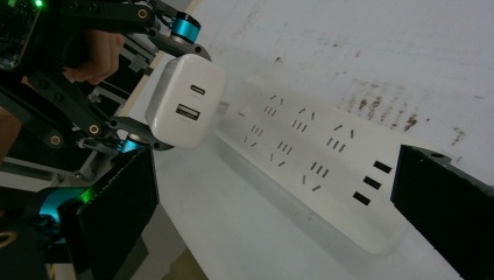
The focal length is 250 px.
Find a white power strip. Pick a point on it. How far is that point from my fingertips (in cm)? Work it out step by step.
Where the fingertips would meet: at (266, 154), depth ≈ 11.2 cm
White power strip: at (326, 153), depth ≈ 21.5 cm
Ahead = object depth - fingertip depth = 21.5 - 11.2 = 10.3 cm
Right of the fingertips ≈ 5.9 cm
Down from the fingertips ≈ 0.5 cm
Distance = √(ahead² + right² + down²) = √(10.3² + 5.9² + 0.5²) = 11.9 cm
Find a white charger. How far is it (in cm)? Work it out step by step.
Pixel: (189, 90)
Edge pixels: (167, 142), (203, 59)
Span in pixels = √((203 - 167)² + (142 - 59)²) = 90 px
Real span ≈ 5.0 cm
Distance = focal length × real span / span in pixels = 250 × 5.0 / 90 = 13.9 cm
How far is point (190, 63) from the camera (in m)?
0.136
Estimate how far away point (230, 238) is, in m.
0.273
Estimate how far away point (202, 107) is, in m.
0.144
